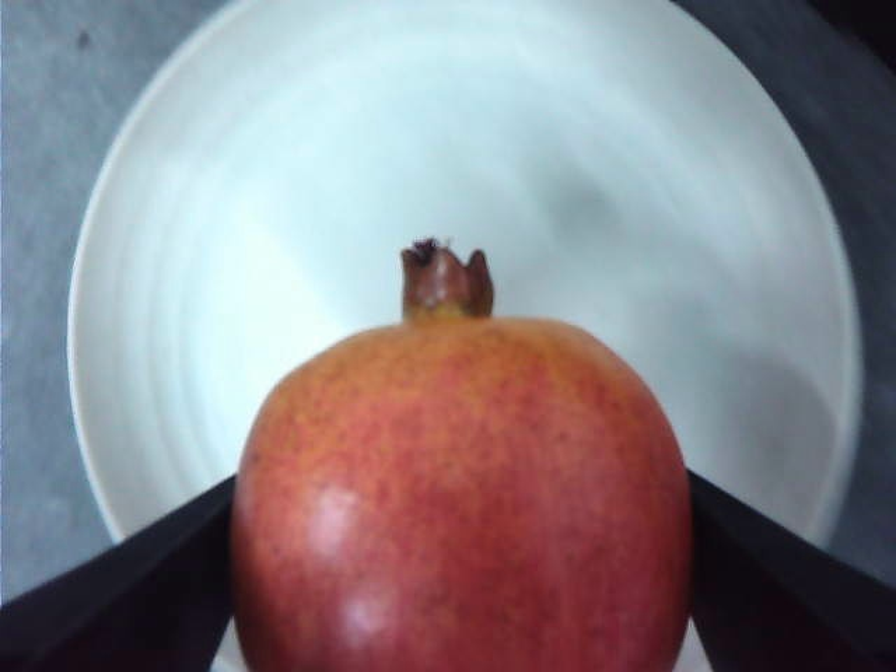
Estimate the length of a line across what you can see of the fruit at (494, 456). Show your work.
Real size ≈ 6.8 cm
Edge pixels: (242, 456), (681, 456)
Size in pixels = 681 - 242 = 439 px
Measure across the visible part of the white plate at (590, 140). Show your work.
Real size ≈ 20.1 cm
Edge pixels: (76, 267), (847, 270)
Size in pixels = √((847 - 76)² + (270 - 267)²) = 771 px
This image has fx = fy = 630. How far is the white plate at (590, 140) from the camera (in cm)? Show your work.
Depth = focal length · real size / size in pixels = 630 · 20.1 / 771 = 16.4 cm
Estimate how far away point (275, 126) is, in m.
0.181
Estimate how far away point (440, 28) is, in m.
0.171
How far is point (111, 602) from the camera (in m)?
0.077
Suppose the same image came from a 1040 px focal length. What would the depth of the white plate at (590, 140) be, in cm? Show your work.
Depth = focal length · real size / size in pixels = 1040 · 20.1 / 771 = 27.1 cm
